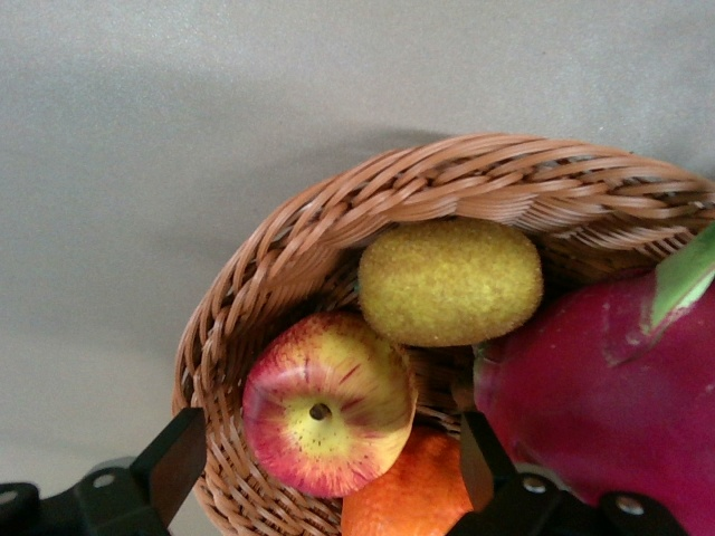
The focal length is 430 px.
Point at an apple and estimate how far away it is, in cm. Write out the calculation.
Location: (331, 390)
Edge pixels: (262, 355), (396, 456)
Size in the image = √((396 − 262)² + (456 − 355)²) = 168 px
Physical size ≈ 6.4 cm
Depth = focal length × physical size ÷ size in the image = 430 × 6.4 ÷ 168 = 16.4 cm
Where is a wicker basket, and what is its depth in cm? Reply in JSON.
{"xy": [601, 211], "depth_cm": 14.3}
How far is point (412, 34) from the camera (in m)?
0.176
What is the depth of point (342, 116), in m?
0.190
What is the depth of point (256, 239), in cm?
14.3
